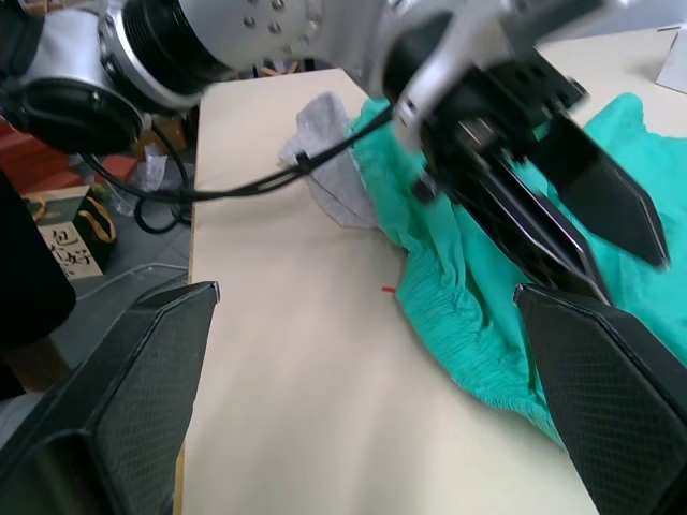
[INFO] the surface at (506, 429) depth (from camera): 185 millimeters
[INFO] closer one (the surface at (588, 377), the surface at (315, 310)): the surface at (588, 377)
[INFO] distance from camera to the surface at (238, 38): 204 millimeters
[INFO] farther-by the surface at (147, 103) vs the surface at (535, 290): 149 millimeters
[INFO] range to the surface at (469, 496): 169 millimeters
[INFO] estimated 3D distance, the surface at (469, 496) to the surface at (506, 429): 34 millimeters
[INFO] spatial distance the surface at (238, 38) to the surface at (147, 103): 77 millimeters
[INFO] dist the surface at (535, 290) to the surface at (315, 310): 175 millimeters
